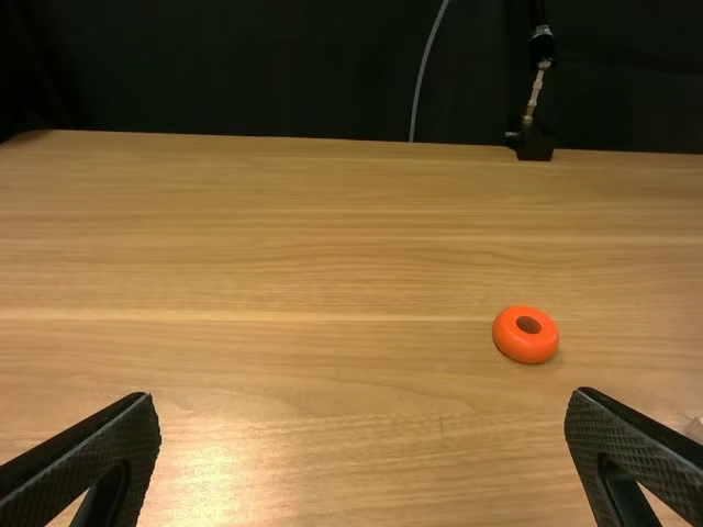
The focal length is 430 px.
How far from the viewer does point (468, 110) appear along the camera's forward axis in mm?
665

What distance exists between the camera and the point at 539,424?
24.9 centimetres

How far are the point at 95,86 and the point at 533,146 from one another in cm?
62.1

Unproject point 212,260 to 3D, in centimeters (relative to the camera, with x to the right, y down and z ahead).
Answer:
(-11.9, 0.0, 35.7)

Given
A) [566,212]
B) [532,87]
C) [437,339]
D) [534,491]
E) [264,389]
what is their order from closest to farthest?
[534,491]
[264,389]
[437,339]
[566,212]
[532,87]

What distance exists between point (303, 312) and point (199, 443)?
0.115m

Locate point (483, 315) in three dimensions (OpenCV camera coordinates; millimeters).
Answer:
(96, 41, 322)

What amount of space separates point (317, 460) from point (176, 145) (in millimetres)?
456

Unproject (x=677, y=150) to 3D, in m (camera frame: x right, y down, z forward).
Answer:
(0.553, -0.190, 0.731)

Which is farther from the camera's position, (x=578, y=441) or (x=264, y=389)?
(x=264, y=389)

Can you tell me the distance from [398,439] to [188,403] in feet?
0.399

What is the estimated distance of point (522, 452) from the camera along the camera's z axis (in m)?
0.234

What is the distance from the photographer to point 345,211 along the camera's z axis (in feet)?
1.427

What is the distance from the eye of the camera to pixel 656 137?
71.8 centimetres

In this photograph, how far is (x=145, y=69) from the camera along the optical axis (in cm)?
60.5

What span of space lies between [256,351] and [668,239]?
41.3 cm

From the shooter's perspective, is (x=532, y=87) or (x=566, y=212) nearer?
(x=566, y=212)

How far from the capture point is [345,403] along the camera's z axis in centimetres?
25.3

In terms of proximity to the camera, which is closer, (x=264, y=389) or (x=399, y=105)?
(x=264, y=389)

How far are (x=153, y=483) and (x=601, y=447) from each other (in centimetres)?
21.3

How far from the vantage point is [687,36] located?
63.4 centimetres

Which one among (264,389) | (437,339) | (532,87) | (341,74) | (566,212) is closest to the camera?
(264,389)

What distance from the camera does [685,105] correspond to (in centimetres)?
68.9
